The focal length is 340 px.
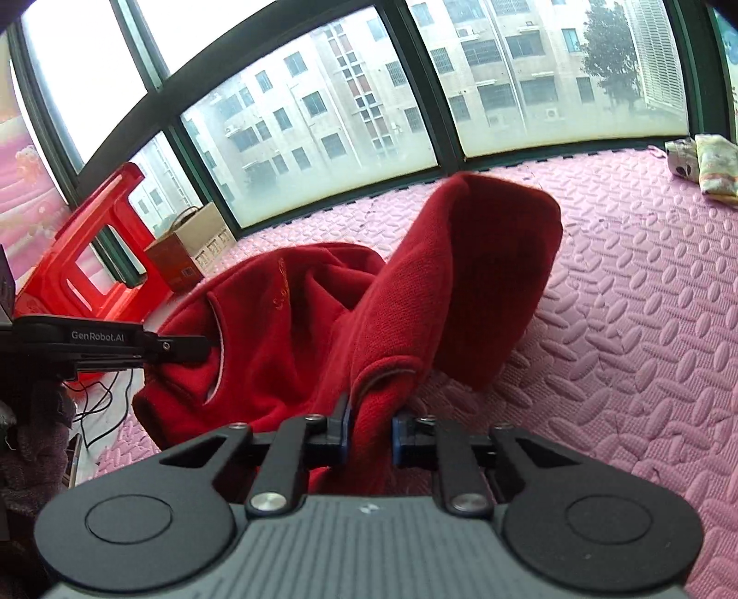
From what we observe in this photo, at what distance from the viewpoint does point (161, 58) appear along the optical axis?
0.570 meters

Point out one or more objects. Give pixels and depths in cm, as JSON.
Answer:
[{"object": "red plastic stool", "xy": [92, 257], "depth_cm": 98.2}]

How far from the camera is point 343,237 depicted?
53.7 centimetres

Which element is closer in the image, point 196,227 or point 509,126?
point 509,126

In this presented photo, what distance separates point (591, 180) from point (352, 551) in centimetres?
53.2

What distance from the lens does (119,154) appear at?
29.18 inches

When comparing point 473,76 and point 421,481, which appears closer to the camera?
point 421,481

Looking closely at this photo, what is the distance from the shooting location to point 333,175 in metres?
0.736

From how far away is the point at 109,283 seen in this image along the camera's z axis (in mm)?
1038

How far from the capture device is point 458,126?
0.593 m

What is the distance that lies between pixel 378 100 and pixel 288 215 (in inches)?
13.58

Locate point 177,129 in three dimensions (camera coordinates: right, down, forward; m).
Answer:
(-0.489, -0.487, 0.681)

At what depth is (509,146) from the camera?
59.1 centimetres

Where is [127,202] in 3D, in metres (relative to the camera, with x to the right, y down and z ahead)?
(-0.611, -0.295, 0.674)

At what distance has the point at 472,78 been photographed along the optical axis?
0.517 metres

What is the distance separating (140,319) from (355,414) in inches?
32.05

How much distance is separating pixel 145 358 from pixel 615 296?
34.7cm

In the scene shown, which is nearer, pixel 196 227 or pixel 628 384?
pixel 628 384
